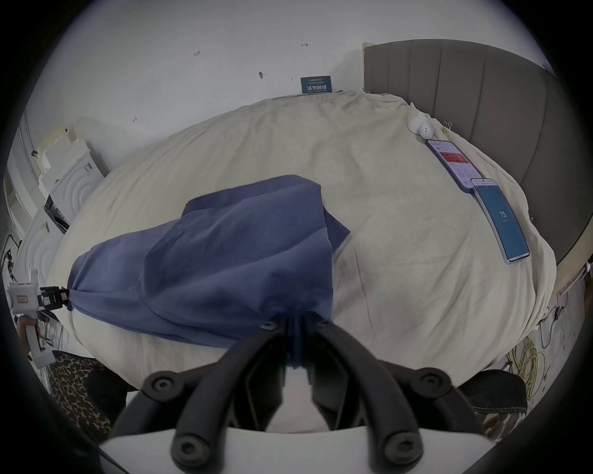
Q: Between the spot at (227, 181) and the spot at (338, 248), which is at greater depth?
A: the spot at (227, 181)
